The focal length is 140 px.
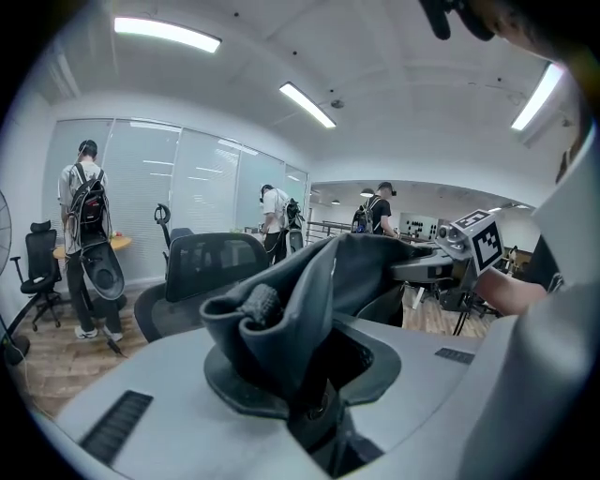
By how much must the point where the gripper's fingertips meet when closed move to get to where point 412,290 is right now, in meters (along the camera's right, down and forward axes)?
(2.222, 0.987, 2.187)

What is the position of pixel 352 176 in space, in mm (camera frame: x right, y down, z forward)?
(1314, -1561, 3306)

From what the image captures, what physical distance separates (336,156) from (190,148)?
10.928ft

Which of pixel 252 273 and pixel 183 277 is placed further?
pixel 252 273

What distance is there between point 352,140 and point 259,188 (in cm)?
261.3

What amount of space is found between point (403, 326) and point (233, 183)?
3501mm

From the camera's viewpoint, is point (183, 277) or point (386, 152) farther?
point (386, 152)

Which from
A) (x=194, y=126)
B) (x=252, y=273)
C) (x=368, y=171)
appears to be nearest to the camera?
(x=252, y=273)

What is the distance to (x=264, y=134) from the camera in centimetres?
264.2

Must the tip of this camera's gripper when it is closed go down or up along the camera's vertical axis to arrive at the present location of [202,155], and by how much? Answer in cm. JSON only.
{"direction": "up", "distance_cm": 144.8}

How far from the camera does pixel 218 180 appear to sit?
2.21 meters

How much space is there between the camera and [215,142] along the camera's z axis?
1.98m

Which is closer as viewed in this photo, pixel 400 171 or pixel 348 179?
pixel 400 171

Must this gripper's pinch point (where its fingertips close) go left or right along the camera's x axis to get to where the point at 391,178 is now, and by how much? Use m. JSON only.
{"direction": "right", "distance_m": 2.016}

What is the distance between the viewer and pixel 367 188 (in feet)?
13.42

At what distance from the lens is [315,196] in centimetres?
466.2

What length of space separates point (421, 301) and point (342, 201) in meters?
3.39

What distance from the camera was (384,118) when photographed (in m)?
2.31

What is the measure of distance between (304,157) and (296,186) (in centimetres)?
88.6

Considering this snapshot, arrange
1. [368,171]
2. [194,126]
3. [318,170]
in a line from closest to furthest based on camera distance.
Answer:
1. [194,126]
2. [368,171]
3. [318,170]

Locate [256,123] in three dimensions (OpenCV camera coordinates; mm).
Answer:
(-938, -2420, 2419)

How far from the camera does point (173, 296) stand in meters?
0.28

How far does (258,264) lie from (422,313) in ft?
8.01

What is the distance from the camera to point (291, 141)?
319.3 cm

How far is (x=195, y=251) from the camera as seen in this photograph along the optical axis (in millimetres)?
354

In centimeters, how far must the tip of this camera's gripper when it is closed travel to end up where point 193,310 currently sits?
41.8

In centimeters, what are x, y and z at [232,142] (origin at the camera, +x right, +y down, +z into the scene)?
(-128.5, -180.1, 222.4)
